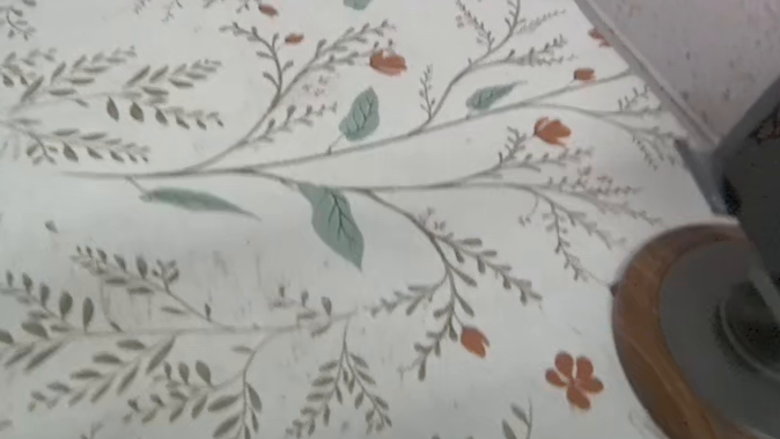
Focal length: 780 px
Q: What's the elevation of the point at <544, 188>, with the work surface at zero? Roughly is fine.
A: The point at <544, 188> is 0.00 metres above the work surface.
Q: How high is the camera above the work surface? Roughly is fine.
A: The lens's height over the work surface is 0.20 metres.
